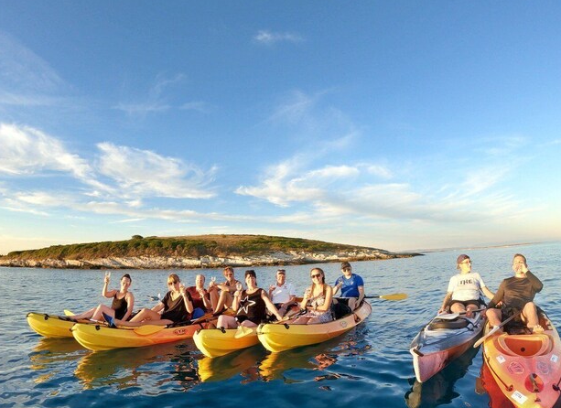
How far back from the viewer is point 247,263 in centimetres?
6953

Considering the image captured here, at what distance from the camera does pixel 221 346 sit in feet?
32.8

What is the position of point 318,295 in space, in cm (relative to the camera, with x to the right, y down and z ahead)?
(132, 312, 1181)

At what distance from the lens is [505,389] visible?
5.73 m

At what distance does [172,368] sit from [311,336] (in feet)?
13.2

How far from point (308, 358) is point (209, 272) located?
47.1m

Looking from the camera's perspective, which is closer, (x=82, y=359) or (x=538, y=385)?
(x=538, y=385)

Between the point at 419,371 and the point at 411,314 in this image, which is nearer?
the point at 419,371

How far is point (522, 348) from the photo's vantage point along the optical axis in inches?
294

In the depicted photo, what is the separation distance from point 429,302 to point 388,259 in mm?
60110

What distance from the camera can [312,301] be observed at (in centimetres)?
1204

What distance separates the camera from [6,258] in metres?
82.2

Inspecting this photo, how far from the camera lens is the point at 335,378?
796cm

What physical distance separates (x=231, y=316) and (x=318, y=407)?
5314 millimetres

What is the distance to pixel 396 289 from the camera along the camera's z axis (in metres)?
24.0

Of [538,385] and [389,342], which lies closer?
[538,385]

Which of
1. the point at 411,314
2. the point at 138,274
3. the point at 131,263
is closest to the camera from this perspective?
the point at 411,314

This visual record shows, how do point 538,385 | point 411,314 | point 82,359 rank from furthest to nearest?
point 411,314
point 82,359
point 538,385

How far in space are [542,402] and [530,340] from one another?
2823mm

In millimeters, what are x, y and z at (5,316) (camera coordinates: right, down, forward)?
(-12973, 5378, 17403)

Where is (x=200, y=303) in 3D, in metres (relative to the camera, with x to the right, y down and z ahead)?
(-3.04, 3.87, 13.72)

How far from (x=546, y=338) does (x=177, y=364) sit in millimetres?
8929

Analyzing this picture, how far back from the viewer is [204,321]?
1220cm
